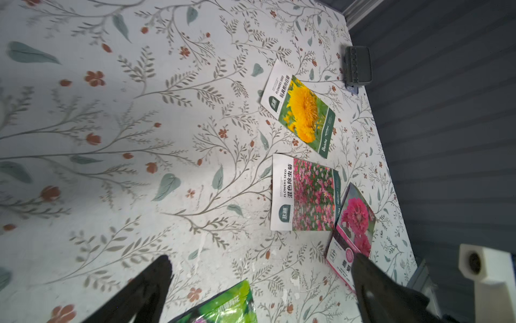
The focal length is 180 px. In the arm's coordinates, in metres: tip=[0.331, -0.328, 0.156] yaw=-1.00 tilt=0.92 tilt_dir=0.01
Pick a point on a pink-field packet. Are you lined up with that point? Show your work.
Pink-field packet: pixel (305, 209)
Spot straight below the gripper: (188, 238)
Gap right in the image ≈ 0.187 m
Gap up in the image ≈ 0.032 m
Image right, in the arm's axes = (cos(yaw), sin(yaw)) = (cos(-1.00), sin(-1.00)) = (0.540, -0.841)
Image up, in the arm's axes = (-sin(yaw), cos(yaw)) = (0.841, 0.540)
Move = gap right · image right + gap up · image up = 0.187 · (0.540, -0.841) + 0.032 · (0.841, 0.540) = (0.128, -0.140) m
Target = tip + move = (0.331, -0.328) + (0.128, -0.140) = (0.459, -0.468) m
Length of the move = √(0.128² + (-0.140)²) = 0.190 m
Lined up (within 0.02 m)? 0.190 ≥ 0.02, so no
